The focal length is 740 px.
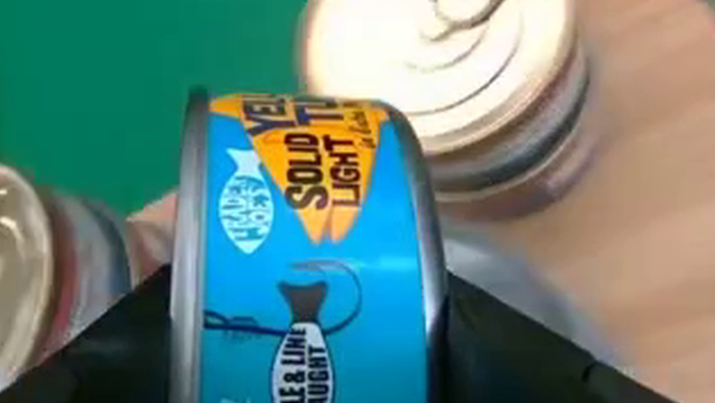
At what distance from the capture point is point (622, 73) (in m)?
0.285

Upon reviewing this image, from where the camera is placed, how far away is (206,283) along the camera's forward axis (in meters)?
0.085

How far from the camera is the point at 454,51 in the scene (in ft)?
0.737

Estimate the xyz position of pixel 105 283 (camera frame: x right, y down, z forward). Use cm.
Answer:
(-7.7, 2.5, 21.8)

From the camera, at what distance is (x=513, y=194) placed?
259mm

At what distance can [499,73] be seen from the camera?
8.57 inches

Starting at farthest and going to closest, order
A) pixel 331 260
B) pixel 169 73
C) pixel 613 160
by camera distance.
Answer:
pixel 169 73 → pixel 613 160 → pixel 331 260

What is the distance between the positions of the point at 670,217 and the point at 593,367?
8.14 inches

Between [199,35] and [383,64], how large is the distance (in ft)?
0.796

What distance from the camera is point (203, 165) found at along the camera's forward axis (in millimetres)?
92

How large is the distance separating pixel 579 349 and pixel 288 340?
0.031 metres

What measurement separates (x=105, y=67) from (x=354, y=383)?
0.428 meters

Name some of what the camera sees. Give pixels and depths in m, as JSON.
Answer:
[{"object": "blue-labelled tin", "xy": [303, 317], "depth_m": 0.086}]

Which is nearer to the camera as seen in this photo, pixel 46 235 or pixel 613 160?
pixel 46 235

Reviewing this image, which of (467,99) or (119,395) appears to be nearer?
(119,395)

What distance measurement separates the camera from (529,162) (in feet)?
0.776

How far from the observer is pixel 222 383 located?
0.083 m

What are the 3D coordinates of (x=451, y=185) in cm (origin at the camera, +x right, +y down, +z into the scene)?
(2.8, -0.5, 23.8)
